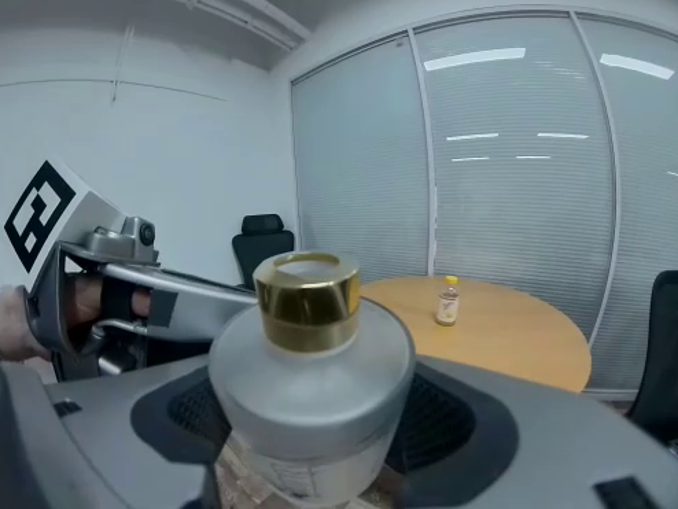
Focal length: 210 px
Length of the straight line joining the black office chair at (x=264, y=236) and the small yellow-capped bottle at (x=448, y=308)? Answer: roughly 143.5 centimeters
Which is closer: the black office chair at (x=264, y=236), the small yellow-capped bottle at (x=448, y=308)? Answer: I'd say the small yellow-capped bottle.
